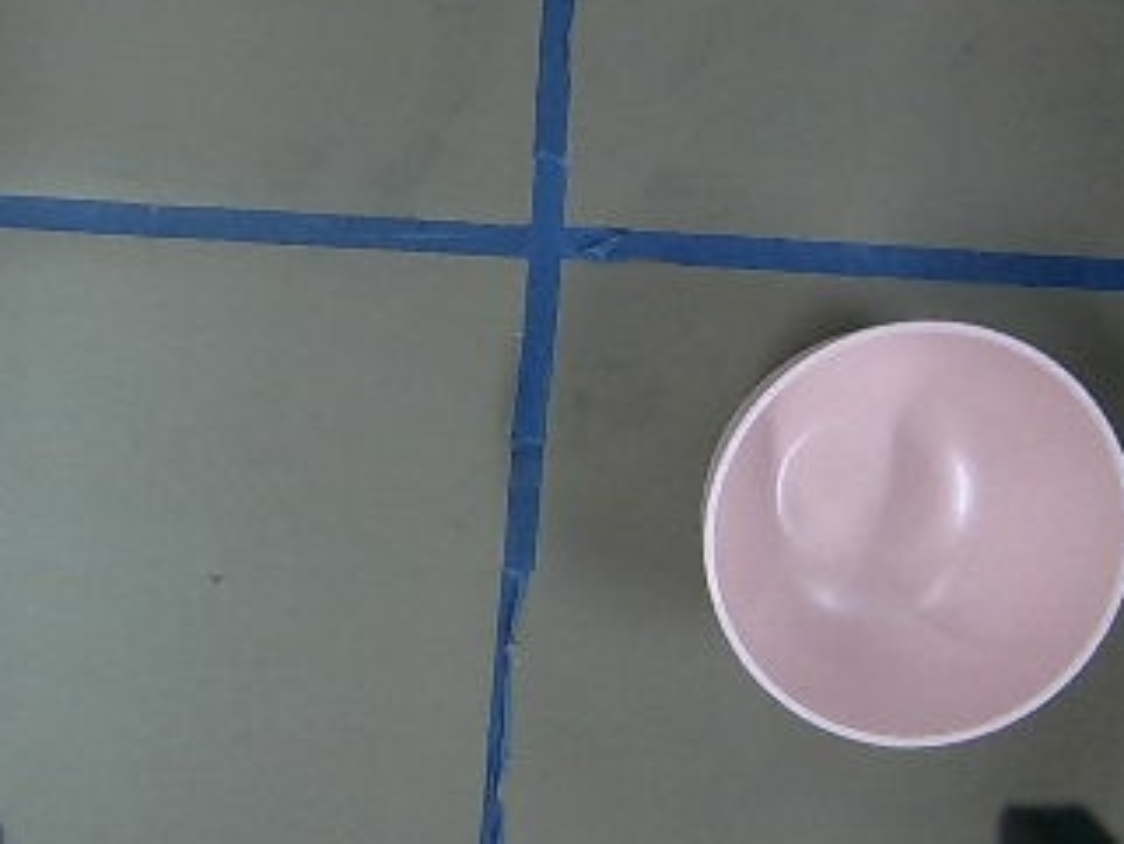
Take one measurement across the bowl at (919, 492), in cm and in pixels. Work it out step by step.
Physical size ≈ 12.0 cm
Edge pixels: (919, 323), (919, 744)
Size in the image = 744 - 323 = 421 px
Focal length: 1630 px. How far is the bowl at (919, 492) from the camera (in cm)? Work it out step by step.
Distance from the camera = focal length × physical size / size in the image = 1630 × 12.0 / 421 = 46.5 cm
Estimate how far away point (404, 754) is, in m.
0.51
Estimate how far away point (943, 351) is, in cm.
47.5
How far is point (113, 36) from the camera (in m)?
0.48
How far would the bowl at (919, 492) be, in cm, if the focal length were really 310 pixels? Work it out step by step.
Distance from the camera = focal length × physical size / size in the image = 310 × 12.0 / 421 = 8.8 cm
